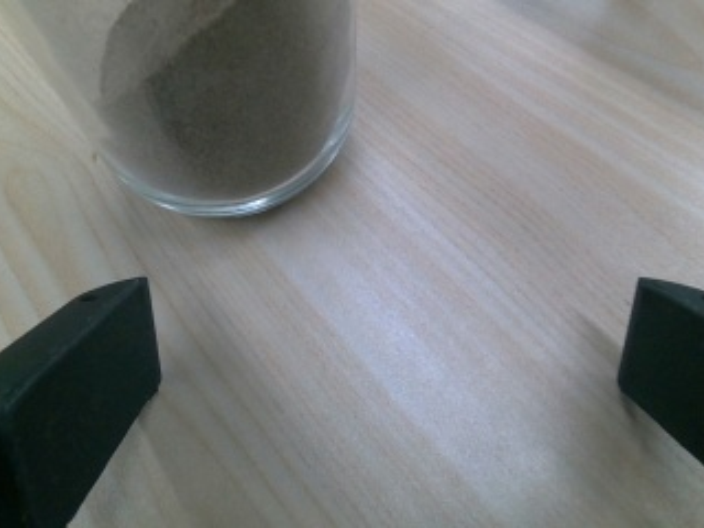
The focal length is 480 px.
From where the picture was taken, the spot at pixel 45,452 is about 0.062 meters away.
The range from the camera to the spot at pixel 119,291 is 0.085 meters.
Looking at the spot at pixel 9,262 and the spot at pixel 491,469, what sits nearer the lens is the spot at pixel 491,469.
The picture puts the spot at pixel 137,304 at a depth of 0.087 meters.
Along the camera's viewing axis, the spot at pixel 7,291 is 0.140 meters out.
